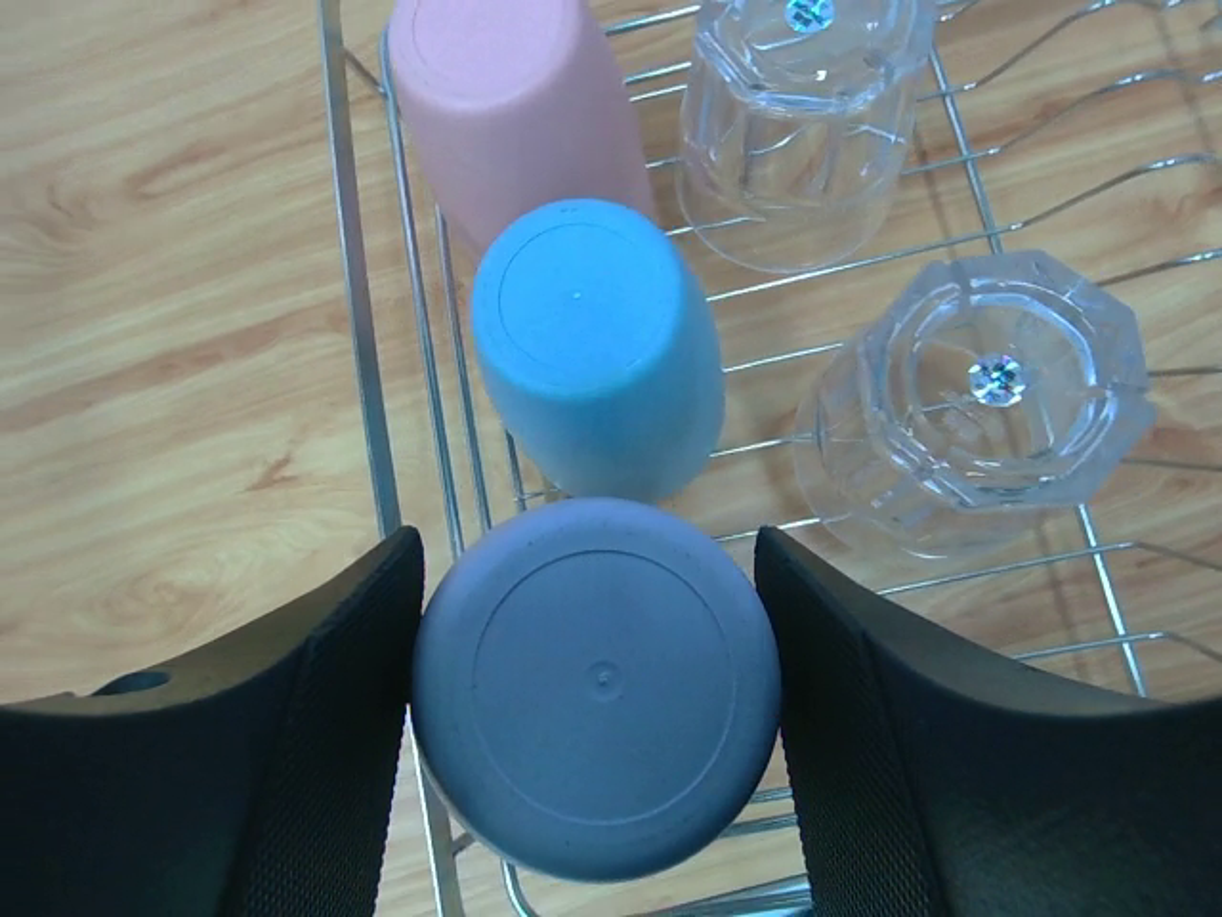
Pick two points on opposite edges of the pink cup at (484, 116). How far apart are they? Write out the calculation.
Real size ≈ 6.2 cm
Edges: (410, 133), (622, 85)
Size in the image = √((622 - 410)² + (133 - 85)²) = 217 px
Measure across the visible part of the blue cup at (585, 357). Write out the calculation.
Real size ≈ 5.9 cm
Edges: (486, 384), (713, 323)
Size in the image = √((713 - 486)² + (384 - 323)²) = 235 px
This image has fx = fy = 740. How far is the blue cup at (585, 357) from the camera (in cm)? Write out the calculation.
Depth = focal length × real size / size in the image = 740 × 5.9 / 235 = 18.6 cm
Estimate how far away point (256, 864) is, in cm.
7.6
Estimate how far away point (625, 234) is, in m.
0.174
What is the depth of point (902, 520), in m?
0.204
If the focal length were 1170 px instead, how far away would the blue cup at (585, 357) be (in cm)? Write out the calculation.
Depth = focal length × real size / size in the image = 1170 × 5.9 / 235 = 29.4 cm
